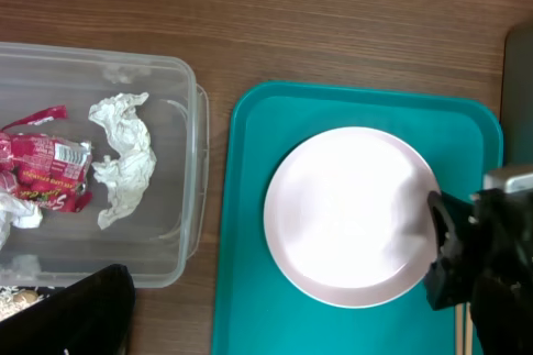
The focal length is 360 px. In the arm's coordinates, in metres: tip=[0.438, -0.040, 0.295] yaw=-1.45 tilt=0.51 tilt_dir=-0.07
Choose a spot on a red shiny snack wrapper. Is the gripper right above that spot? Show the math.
Red shiny snack wrapper: at (35, 163)
Going straight down, the gripper lands at: (274, 202)
Offset right in the picture ≈ -0.236 m
Offset up in the picture ≈ 0.039 m
Picture right, in the arm's axes = (cos(yaw), sin(yaw)) = (cos(-1.45), sin(-1.45)) = (0.121, -0.993)
Picture up, in the arm's axes = (-sin(yaw), cos(yaw)) = (0.993, 0.121)
Move = offset right × picture right + offset up × picture up = -0.236 × (0.121, -0.993) + 0.039 × (0.993, 0.121) = (0.010, 0.239) m
New position = tip + move = (0.438, -0.040) + (0.010, 0.239) = (0.448, 0.199) m
Length of the move = √(0.010² + 0.239²) = 0.239 m
Lined up (within 0.02 m)? 0.239 ≥ 0.02, so no
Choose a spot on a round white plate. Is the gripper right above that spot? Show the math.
Round white plate: at (351, 230)
Going straight down, the gripper lands at: (274, 202)
Offset right in the picture ≈ 0.085 m
Offset up in the picture ≈ -0.030 m
Picture right, in the arm's axes = (cos(yaw), sin(yaw)) = (cos(-1.45), sin(-1.45)) = (0.121, -0.993)
Picture up, in the arm's axes = (-sin(yaw), cos(yaw)) = (0.993, 0.121)
Move = offset right × picture right + offset up × picture up = 0.085 × (0.121, -0.993) + (-0.030) × (0.993, 0.121) = (-0.020, -0.088) m
New position = tip + move = (0.438, -0.040) + (-0.020, -0.088) = (0.418, -0.128) m
Length of the move = √((-0.020)² + (-0.088)²) = 0.090 m
Lined up (within 0.02 m)? 0.090 ≥ 0.02, so no
